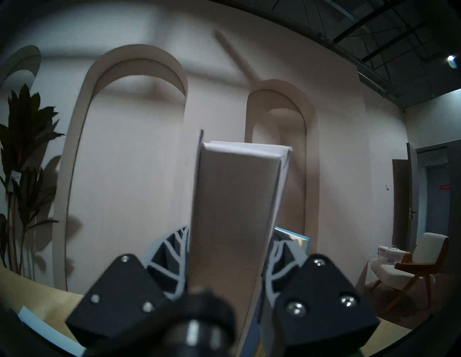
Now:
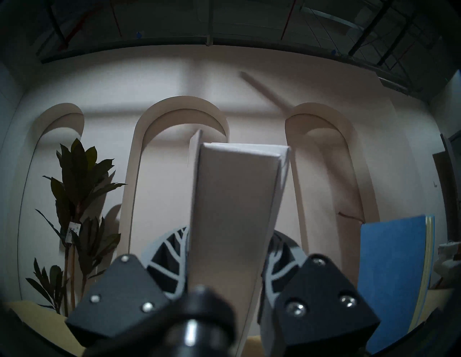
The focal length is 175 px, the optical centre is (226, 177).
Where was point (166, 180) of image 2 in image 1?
[112, 135]
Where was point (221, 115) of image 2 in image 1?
[183, 73]
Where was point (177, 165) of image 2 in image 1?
[127, 120]
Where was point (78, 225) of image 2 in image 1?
[19, 174]
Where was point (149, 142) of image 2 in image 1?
[100, 90]
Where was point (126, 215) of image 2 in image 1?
[67, 168]
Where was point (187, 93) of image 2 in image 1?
[152, 42]
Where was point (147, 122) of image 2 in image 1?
[101, 68]
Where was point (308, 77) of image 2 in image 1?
[286, 53]
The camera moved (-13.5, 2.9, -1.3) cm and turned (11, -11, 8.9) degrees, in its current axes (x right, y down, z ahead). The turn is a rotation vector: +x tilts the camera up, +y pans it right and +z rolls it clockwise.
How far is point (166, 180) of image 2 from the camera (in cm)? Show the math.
In image 1: (112, 135)
Lens distortion: too large to triangulate
Estimated depth ≈ 148.4 cm
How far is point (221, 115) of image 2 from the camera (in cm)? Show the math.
In image 1: (183, 73)
Lens distortion: too large to triangulate
Estimated depth ≈ 156.7 cm
